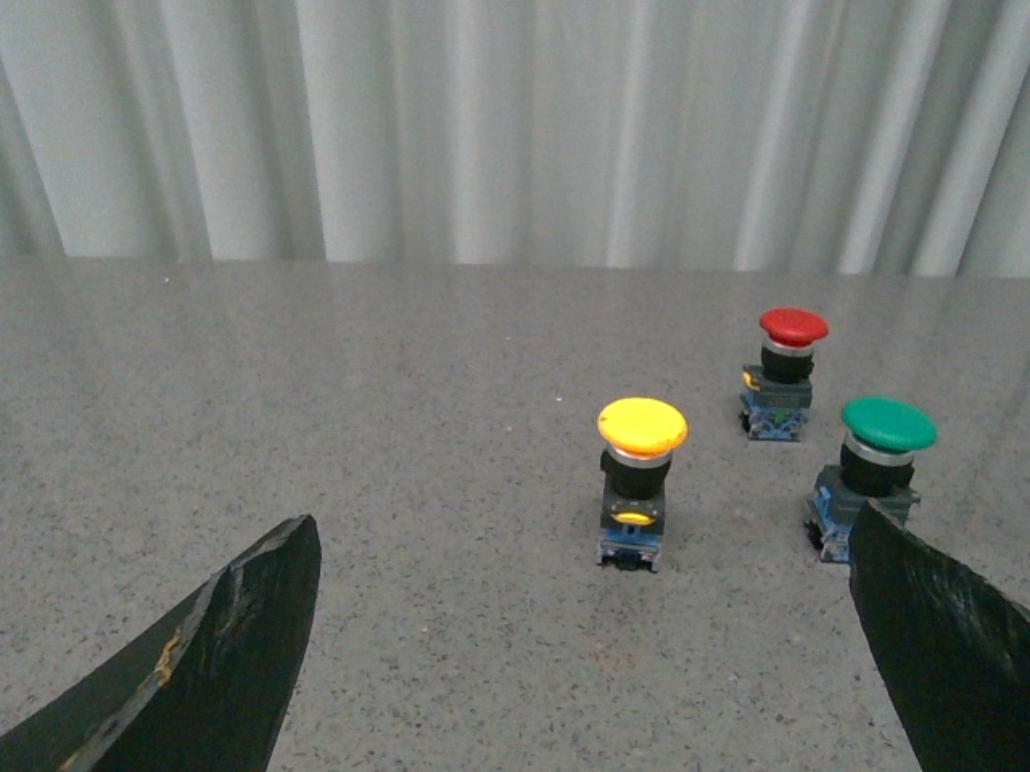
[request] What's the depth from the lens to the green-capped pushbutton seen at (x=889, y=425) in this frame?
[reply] From the lens, the green-capped pushbutton seen at (x=889, y=425) is about 27.8 cm away.
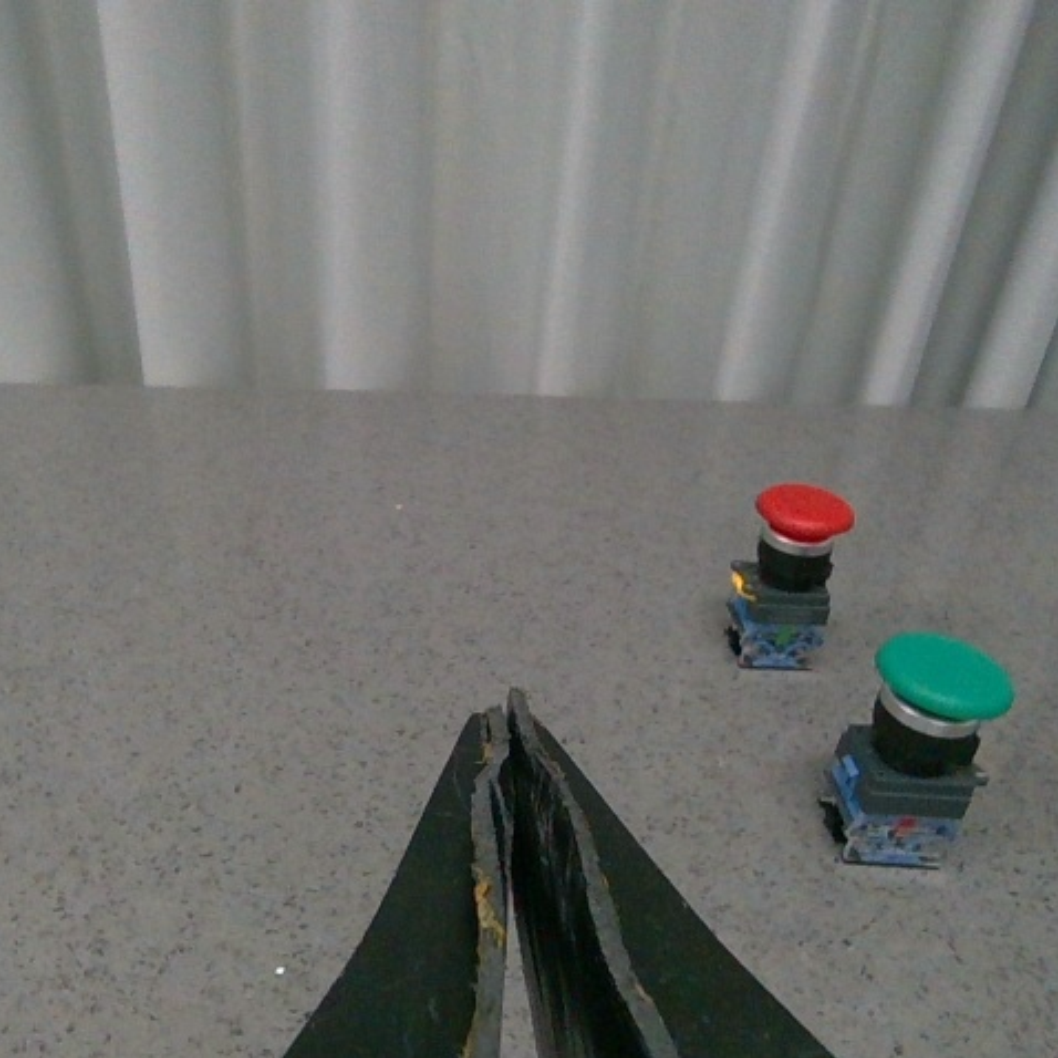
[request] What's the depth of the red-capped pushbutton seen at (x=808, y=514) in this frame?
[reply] From the lens, the red-capped pushbutton seen at (x=808, y=514) is about 35.5 cm away.
